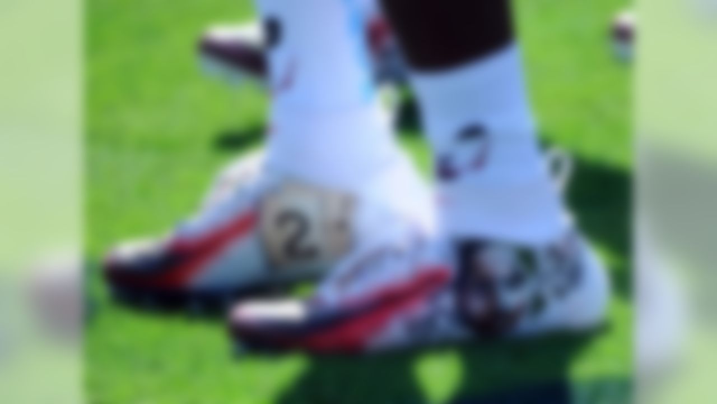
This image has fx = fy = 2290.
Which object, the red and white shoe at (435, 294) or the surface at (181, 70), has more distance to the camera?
the surface at (181, 70)
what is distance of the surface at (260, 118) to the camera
approximately 2.28 m
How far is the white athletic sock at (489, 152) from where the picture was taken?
approximately 1.79 m
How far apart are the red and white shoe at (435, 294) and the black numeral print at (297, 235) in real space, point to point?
approximately 0.15 m
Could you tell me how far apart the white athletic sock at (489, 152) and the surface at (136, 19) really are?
approximately 0.68 m
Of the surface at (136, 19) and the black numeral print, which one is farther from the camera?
the surface at (136, 19)
